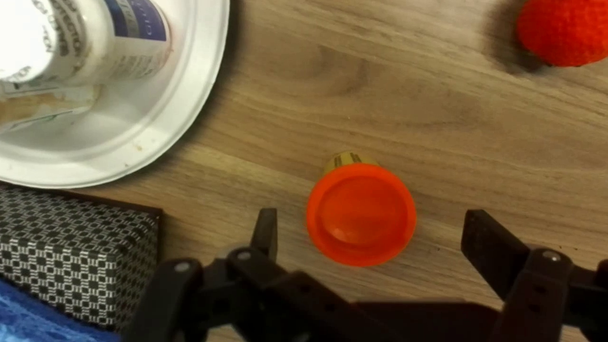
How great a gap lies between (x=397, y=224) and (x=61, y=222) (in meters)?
0.17

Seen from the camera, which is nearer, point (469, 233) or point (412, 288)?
point (469, 233)

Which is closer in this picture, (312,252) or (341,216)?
(341,216)

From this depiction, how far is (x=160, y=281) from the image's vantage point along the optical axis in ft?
0.33

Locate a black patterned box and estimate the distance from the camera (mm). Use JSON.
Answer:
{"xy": [71, 242], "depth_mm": 173}

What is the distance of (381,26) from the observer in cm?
18.6

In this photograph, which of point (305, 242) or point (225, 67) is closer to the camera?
point (225, 67)

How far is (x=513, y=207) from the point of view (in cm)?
21.4

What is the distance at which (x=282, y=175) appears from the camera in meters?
0.22

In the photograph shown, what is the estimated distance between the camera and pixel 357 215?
164mm

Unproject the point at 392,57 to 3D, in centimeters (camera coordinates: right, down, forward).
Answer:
(4.7, -6.3, 19.0)

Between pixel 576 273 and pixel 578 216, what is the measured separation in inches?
5.03

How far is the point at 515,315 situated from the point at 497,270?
2.25 inches

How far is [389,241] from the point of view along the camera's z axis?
0.547ft

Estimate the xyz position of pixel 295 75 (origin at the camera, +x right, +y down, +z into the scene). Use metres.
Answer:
(-0.006, -0.055, 0.196)

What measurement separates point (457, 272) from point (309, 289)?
0.573 ft

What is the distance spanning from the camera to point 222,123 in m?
0.21

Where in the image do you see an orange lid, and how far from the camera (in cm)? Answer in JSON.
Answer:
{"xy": [360, 215], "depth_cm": 16.4}

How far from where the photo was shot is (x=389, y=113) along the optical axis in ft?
0.66
